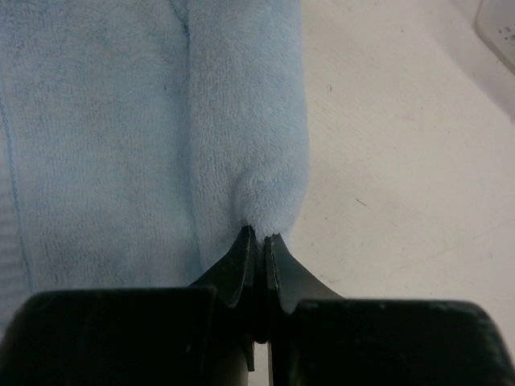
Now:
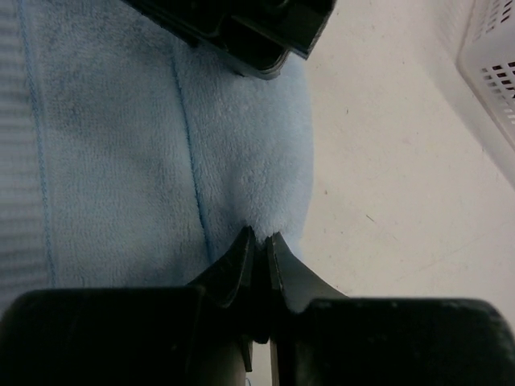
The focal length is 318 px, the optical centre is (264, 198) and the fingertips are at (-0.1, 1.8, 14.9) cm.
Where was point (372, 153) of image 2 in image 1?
[363, 133]
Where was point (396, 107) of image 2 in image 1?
[393, 80]
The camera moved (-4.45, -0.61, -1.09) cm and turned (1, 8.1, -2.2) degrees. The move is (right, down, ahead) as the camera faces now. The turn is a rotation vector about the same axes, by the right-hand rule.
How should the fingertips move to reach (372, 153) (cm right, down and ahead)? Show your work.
In image 1: (363, 133)
Lens distortion: small
With the camera's turn undone = (363, 133) rotated by (-1, -8.1, 2.2) degrees = (317, 144)
Parallax in x = 317 - 372 = -55 px
Pixels from centre = 317 - 264 = 53 px
Depth = (focal length * move right - pixels from centre * move ahead) / parallax = (318 * (-4.45) - 53 * (-1.09)) / (-55) = (-1415.1 - (-57.77)) / (-55) = -1357.33 / (-55) = 24.7 cm
Right of the camera = (x - centre x) * depth / focal length = (372 - 264) * 24.7 / 318 = 8.4 cm
Down from the camera = (y - centre y) * depth / focal length = (153 - 198) * 24.7 / 318 = -3.5 cm
Offset = (right, down, depth) - fingertips = (8.4, -3.5, 24.7) - (-0.1, 1.8, 14.9) = (8.5, -5.3, 9.8) cm
If I closed now, would that point be between the fingertips? no
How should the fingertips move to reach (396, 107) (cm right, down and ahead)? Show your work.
In image 1: (393, 80)
Lens distortion: small
With the camera's turn undone = (393, 80) rotated by (-1, -8.1, 2.2) degrees = (347, 95)
Parallax in x = 347 - 396 = -49 px
Pixels from centre = 347 - 264 = 83 px
Depth = (focal length * move right - pixels from centre * move ahead) / parallax = (318 * (-4.45) - 83 * (-1.09)) / (-49) = (-1415.1 - (-90.47)) / (-49) = -1324.63 / (-49) = 27.0 cm
Right of the camera ≈ 11.4 cm
Down from the camera ≈ -7.8 cm
Offset = (right, down, depth) - fingertips = (11.4, -7.8, 27.0) - (-0.1, 1.8, 14.9) = (11.5, -9.6, 12.1) cm
If I closed now, would that point be between the fingertips? no
